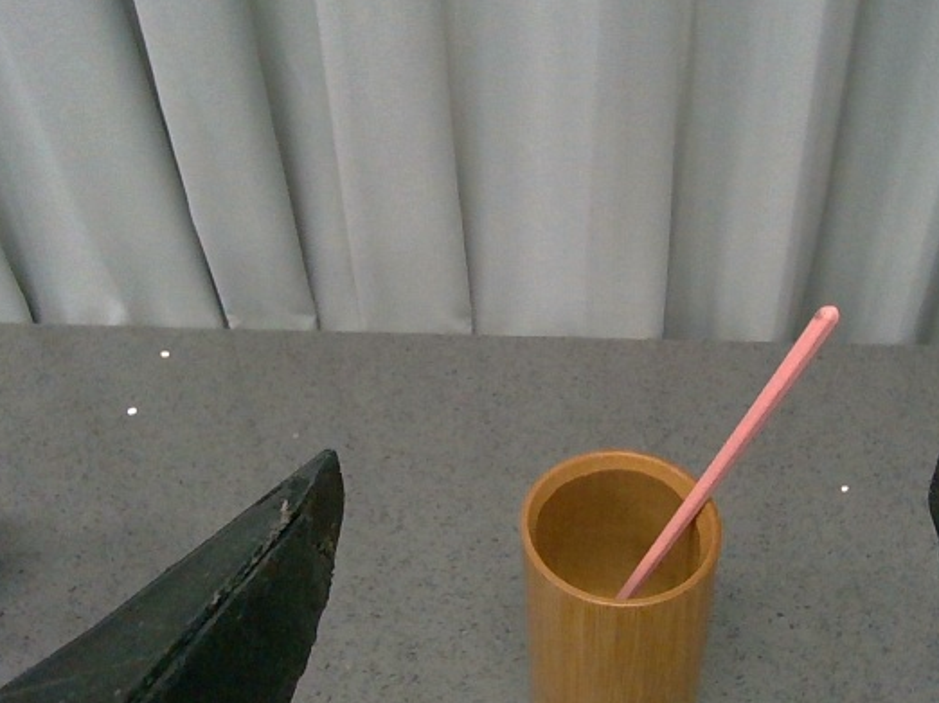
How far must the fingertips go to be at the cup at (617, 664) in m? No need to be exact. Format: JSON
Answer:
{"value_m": 0.21}
